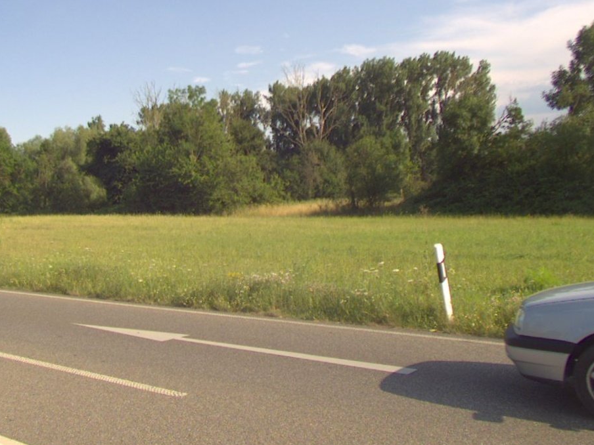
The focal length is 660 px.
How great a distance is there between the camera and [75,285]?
501 inches

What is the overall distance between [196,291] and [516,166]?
35.9 metres

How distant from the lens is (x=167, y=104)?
218 feet

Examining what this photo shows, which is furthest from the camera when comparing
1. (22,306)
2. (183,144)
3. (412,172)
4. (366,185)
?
(412,172)

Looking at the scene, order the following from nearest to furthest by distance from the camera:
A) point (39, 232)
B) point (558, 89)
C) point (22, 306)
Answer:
point (22, 306) < point (39, 232) < point (558, 89)

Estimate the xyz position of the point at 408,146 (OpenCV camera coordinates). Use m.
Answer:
(10.73, -7.33, 67.78)

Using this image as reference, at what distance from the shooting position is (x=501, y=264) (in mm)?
14174

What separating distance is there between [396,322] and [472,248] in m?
10.5

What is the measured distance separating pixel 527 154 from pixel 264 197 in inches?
1192

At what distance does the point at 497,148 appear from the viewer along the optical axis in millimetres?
46337

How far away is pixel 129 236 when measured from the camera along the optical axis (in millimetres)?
26977

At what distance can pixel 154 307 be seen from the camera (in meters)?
10.9

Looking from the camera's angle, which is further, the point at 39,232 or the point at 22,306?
the point at 39,232

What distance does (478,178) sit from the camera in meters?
45.4

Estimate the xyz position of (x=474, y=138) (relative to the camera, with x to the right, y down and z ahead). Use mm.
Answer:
(11213, -5333, 45053)

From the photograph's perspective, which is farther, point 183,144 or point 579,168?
point 183,144

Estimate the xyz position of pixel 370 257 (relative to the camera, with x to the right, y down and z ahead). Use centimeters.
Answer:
(170, 82, 1620)

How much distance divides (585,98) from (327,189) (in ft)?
136

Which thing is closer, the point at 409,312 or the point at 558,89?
the point at 409,312

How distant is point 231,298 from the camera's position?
36.1 ft

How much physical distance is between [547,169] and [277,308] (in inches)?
1391

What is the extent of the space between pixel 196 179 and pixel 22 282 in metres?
50.7

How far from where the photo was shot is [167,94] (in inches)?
2623
